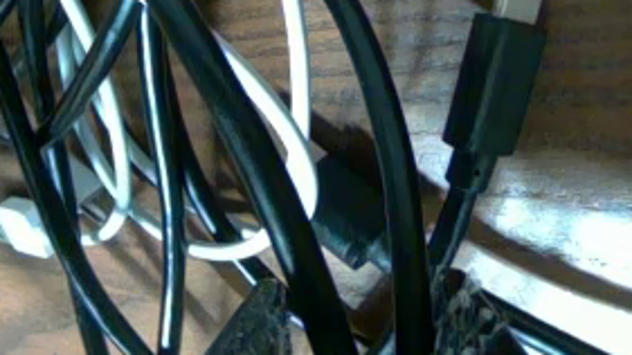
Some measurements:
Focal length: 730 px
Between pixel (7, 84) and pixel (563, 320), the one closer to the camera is pixel (563, 320).
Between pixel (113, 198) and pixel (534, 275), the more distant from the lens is pixel (113, 198).
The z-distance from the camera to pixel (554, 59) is 10.7cm.
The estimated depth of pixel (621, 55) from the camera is 10.1cm.
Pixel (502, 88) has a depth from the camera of 10.5cm.
